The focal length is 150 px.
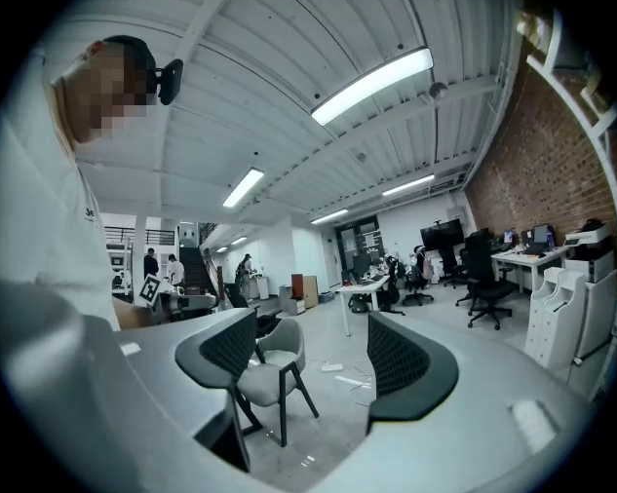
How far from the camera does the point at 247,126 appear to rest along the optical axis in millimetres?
1411

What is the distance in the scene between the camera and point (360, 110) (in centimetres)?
136.7

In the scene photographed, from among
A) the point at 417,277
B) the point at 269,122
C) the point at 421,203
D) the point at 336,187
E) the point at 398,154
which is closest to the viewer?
the point at 269,122

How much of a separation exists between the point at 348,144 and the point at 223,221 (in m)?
3.595

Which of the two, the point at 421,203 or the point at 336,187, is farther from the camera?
the point at 421,203

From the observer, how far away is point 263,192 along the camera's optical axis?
3027mm

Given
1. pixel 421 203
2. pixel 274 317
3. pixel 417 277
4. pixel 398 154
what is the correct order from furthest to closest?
1. pixel 421 203
2. pixel 417 277
3. pixel 398 154
4. pixel 274 317

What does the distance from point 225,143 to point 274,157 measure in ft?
2.510

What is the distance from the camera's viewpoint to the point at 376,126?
1.460 metres

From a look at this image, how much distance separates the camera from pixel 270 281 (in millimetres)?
4807

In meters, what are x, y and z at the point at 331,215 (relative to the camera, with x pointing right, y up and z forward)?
(0.633, 0.830, 3.907)

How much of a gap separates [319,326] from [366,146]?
330.7 cm

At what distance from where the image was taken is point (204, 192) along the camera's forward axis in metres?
2.580

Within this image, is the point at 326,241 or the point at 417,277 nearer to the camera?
the point at 417,277

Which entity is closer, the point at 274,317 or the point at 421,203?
the point at 274,317

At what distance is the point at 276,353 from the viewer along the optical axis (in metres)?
1.074

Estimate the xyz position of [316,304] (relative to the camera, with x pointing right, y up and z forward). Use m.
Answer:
(0.224, -1.686, 4.152)

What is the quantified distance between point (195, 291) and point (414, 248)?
4654 mm

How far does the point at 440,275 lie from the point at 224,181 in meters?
5.967

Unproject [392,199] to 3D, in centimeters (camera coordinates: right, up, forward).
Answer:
(248.7, 138.0, 390.3)

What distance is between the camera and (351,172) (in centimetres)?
279.5

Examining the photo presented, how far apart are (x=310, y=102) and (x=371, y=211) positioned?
4.013 m

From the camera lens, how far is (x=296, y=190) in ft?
10.656
